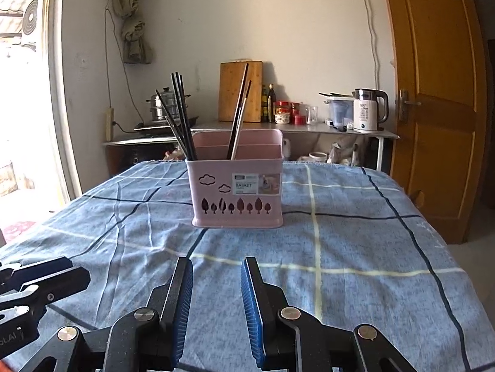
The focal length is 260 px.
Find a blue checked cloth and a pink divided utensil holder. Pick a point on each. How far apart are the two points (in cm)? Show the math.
Blue checked cloth: pixel (352, 255), depth ≈ 29.1 cm
Pink divided utensil holder: pixel (237, 193), depth ≈ 38.2 cm
Gap across the image ≈ 16.6 cm
Depth gap = 38.2 − 29.1 = 9.1 cm
Total distance = √(gap across the image² + depth gap²) = √(16.6² + 9.1²) = 18.9 cm
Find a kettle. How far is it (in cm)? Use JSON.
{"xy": [366, 100], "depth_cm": 107.7}
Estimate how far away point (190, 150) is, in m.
0.374
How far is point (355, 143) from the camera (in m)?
1.439
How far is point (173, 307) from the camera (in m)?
0.085
